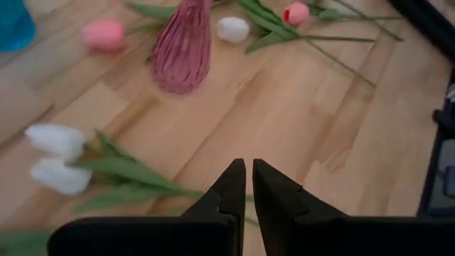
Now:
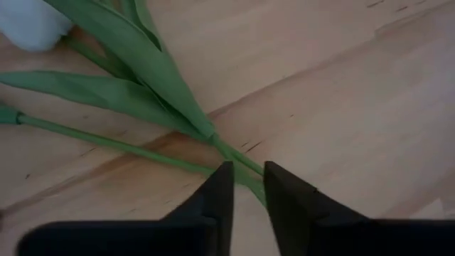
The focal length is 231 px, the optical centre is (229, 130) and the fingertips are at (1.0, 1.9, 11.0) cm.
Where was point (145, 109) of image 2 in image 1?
[141, 190]
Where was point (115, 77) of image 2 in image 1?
[120, 182]
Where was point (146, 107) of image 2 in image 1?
[142, 189]
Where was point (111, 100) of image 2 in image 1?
[125, 198]
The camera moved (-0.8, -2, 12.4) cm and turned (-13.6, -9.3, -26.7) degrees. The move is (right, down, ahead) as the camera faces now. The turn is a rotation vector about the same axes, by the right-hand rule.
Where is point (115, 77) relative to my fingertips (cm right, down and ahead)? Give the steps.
Match in image 1: (120, 182)
Lens distortion: small
Corrected for the turn = (120, 182) rotated by (13.6, 9.3, 26.7) degrees = (163, 84)
Shift in x = 163 − 115 = 48 px
Pixels from centre = 163 − 229 = -66 px
Depth = (focal length × move right − pixels from centre × move ahead) / shift = (231 × (-0.8) − (-66) × 12.4) / 48 = (-184.8 − (-818.4)) / 48 = 633.6 / 48 = 13.2 cm
Right of the camera = (x − centre x) × depth / focal length = (115 − 229) × 13.2 / 231 = -6.5 cm
Down from the camera = (y − centre y) × depth / focal length = (77 − 130) × 13.2 / 231 = -3.0 cm
Offset = (right, down, depth) − fingertips = (-6.5, -3.0, 13.2) − (1.0, 1.9, 11.0) = (-7.5, -4.9, 2.2) cm
Between the fingers? no
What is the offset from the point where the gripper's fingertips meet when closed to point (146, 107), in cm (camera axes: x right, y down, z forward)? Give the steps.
Match in image 1: (142, 189)
Lens distortion: small
Corrected for the turn = (142, 189) rotated by (13.6, 9.3, 26.7) degrees = (179, 99)
Shift in x = 179 − 146 = 33 px
Pixels from centre = 179 − 229 = -50 px
Depth = (focal length × move right − pixels from centre × move ahead) / shift = (231 × (-0.8) − (-50) × 12.4) / 33 = (-184.8 − (-620)) / 33 = 435.2 / 33 = 13.2 cm
Right of the camera = (x − centre x) × depth / focal length = (146 − 229) × 13.2 / 231 = -4.7 cm
Down from the camera = (y − centre y) × depth / focal length = (107 − 130) × 13.2 / 231 = -1.3 cm
Offset = (right, down, depth) − fingertips = (-4.7, -1.3, 13.2) − (1.0, 1.9, 11.0) = (-5.7, -3.2, 2.2) cm
Between the fingers? no
